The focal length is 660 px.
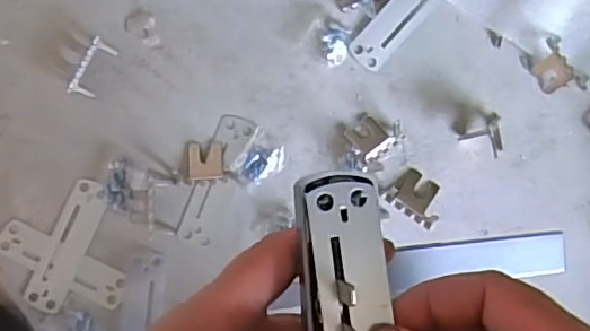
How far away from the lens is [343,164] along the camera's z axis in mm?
480

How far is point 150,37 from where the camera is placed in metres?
0.488

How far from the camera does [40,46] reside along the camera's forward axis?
491 millimetres

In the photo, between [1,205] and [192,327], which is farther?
[1,205]

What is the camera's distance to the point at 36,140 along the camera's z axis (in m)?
0.490

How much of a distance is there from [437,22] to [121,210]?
26.4 cm

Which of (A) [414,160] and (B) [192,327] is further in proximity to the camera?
(A) [414,160]

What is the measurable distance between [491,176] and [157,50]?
0.259 metres

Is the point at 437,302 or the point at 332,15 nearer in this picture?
the point at 437,302

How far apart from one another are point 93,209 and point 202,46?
0.139 metres

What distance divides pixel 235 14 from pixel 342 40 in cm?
7.9

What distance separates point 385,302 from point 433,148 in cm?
25.2

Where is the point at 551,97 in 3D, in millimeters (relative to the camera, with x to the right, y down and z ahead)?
(190, -50, 479)

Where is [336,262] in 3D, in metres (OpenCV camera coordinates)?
(0.016, 0.036, 0.245)

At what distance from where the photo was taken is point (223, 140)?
48.2 centimetres

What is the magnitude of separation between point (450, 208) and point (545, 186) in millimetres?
72

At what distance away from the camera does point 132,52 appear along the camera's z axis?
1.603ft

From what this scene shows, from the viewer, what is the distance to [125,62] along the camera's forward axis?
48.9 centimetres

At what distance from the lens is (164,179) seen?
47.9 centimetres

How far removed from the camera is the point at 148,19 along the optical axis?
19.16 inches

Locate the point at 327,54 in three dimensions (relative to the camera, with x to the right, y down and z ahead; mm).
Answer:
(24, -79, 476)
